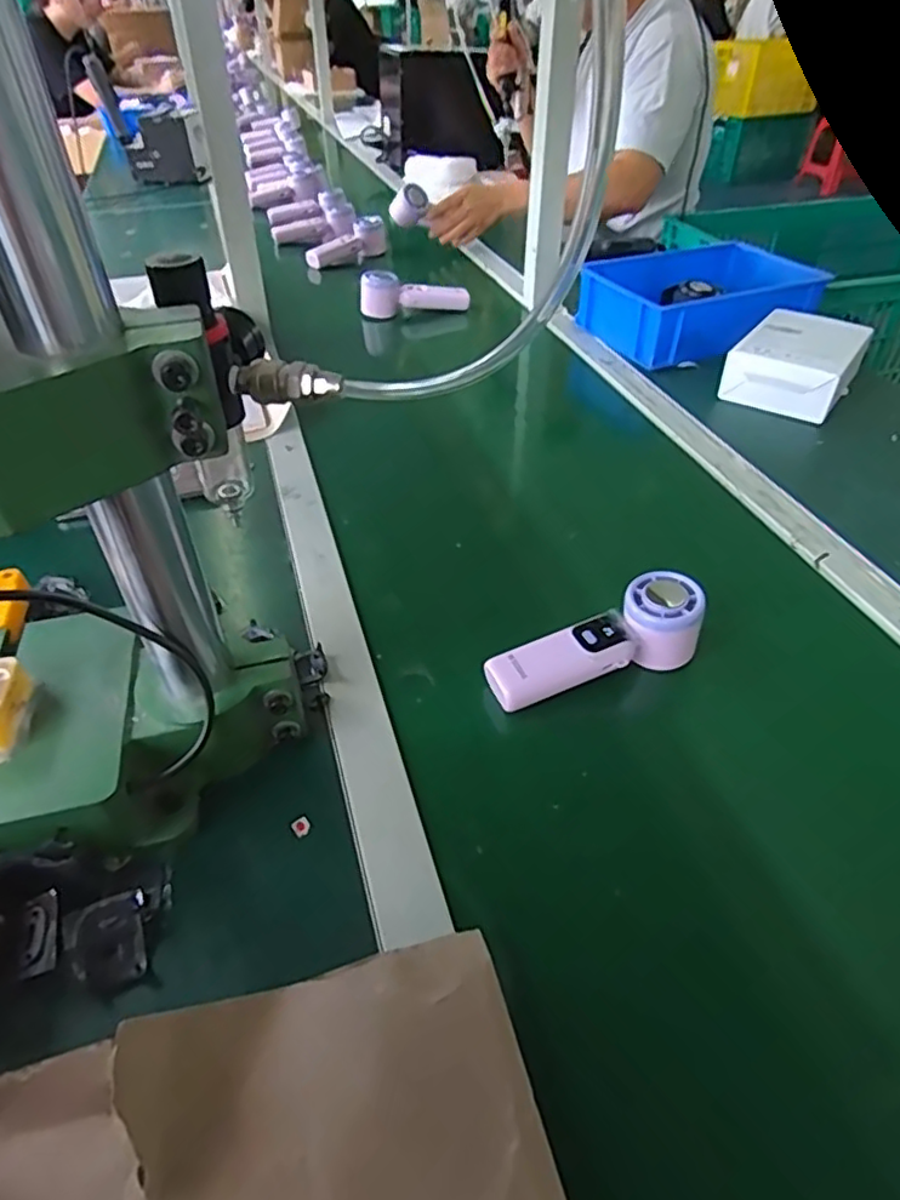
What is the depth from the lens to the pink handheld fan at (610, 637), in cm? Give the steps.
Edges: (502, 709), (706, 595)
True size parallel to the image plane ≈ 17.0 cm
Size in pixels = √((706 − 502)² + (709 − 595)²) = 234 px
Focal length ≈ 700 px
Distance = focal length × true size ÷ size in pixels = 700 × 17.0 ÷ 234 = 50.9 cm
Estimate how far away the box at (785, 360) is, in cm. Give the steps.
Edges: (731, 348), (852, 380)
True size parallel to the image plane ≈ 15.6 cm
Size in pixels = √((852 − 731)² + (380 − 348)²) = 125 px
Distance = focal length × true size ÷ size in pixels = 700 × 15.6 ÷ 125 = 87.4 cm
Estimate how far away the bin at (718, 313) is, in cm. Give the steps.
Edges: (575, 320), (831, 280)
True size parallel to the image plane ≈ 36.7 cm
Size in pixels = √((831 − 575)² + (320 − 280)²) = 259 px
Distance = focal length × true size ÷ size in pixels = 700 × 36.7 ÷ 259 = 99.2 cm
